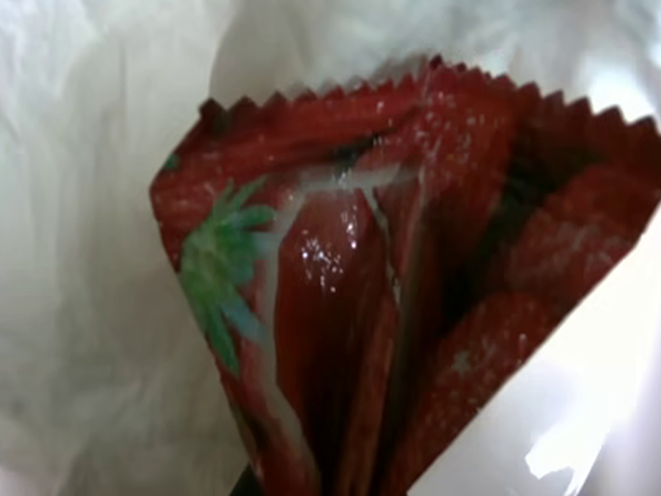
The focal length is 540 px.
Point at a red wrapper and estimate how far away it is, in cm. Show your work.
Pixel: (397, 217)
Opposite edges: (235, 106), (522, 366)
Apparent size = √((522 − 235)² + (366 − 106)²) = 387 px
Physical size ≈ 6.1 cm
Depth = focal length × physical size / apparent size = 540 × 6.1 / 387 = 8.5 cm
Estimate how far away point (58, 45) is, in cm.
9.5
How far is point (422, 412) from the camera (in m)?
0.080
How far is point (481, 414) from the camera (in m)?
0.099
